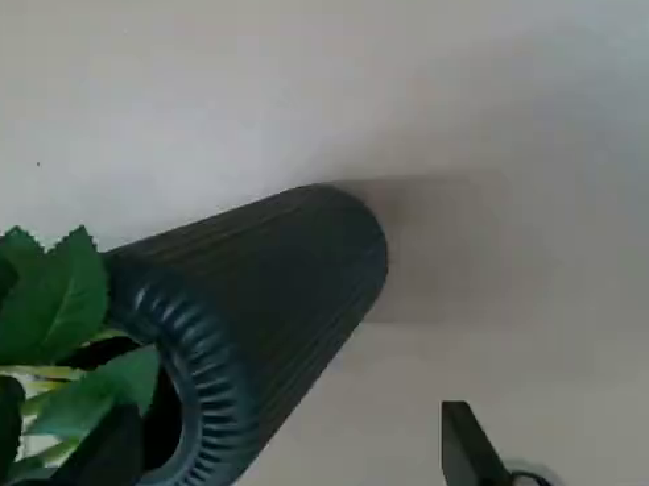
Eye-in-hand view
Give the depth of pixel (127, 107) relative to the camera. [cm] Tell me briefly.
37.5 cm.
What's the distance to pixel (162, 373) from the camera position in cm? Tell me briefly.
It's 16.0 cm away.
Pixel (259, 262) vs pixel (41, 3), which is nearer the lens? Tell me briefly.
Looks like pixel (259, 262).
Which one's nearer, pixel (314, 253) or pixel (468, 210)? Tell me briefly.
Looks like pixel (314, 253).
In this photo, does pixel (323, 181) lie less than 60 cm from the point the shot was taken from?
Yes.
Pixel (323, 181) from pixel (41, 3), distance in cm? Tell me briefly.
About 26.5 cm, straight-line.
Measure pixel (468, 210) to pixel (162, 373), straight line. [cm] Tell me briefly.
Straight line: 20.7 cm.
